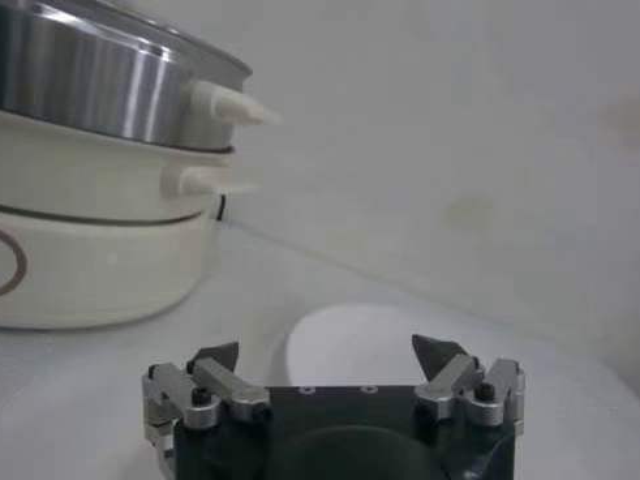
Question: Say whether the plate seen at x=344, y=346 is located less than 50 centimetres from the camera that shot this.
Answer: yes

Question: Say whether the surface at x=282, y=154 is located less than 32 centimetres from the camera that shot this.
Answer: no

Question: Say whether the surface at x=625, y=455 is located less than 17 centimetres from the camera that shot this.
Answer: no

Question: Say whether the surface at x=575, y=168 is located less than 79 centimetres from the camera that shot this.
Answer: yes

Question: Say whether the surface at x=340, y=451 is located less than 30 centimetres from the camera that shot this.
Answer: yes

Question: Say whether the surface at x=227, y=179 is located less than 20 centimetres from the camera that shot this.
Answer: no

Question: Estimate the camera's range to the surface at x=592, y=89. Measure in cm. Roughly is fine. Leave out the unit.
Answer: 57

